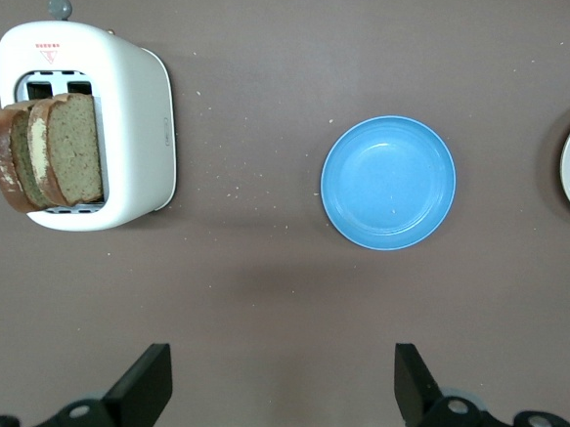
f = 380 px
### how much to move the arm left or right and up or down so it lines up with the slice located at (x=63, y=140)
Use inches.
left by 8.6 and up by 4.3

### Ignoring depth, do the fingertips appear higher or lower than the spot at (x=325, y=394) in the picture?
higher

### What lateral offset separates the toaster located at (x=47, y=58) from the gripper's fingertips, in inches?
left by 10.1

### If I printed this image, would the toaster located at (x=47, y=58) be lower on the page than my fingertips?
no

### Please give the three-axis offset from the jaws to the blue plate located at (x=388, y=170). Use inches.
right by 5.1, up by 3.3 and forward by 16.2

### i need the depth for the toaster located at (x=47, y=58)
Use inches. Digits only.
15.1

